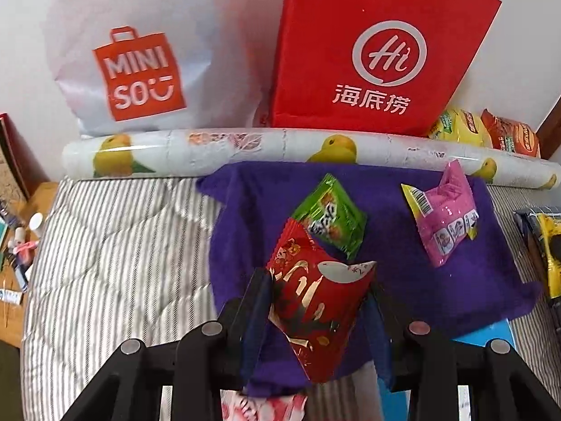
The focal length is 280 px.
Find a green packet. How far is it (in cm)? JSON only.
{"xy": [333, 217], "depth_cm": 25.2}
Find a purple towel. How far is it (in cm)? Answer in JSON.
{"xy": [392, 280], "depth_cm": 27.5}
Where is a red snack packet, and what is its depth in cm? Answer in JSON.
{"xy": [319, 312], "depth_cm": 9.5}
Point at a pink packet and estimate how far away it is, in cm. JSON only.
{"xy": [446, 217], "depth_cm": 28.6}
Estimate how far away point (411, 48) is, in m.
0.252
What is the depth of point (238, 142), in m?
0.269
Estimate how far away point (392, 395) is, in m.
0.159
